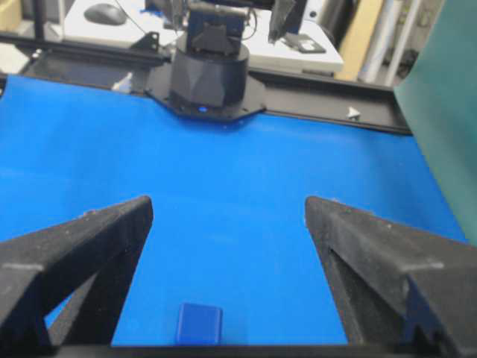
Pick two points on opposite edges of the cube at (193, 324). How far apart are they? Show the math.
True span ≈ 3.8 cm
Opposite edges: (177, 323), (221, 326)
Apparent span = √((221 − 177)² + (326 − 323)²) = 44 px
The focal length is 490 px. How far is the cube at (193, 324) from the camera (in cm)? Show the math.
Depth = focal length × true span / apparent span = 490 × 3.8 / 44 = 42.3 cm
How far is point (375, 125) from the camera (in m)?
0.815
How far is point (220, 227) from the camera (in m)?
0.566
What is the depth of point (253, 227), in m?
0.576
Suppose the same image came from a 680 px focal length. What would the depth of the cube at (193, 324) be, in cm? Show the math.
Depth = focal length × true span / apparent span = 680 × 3.8 / 44 = 58.7 cm
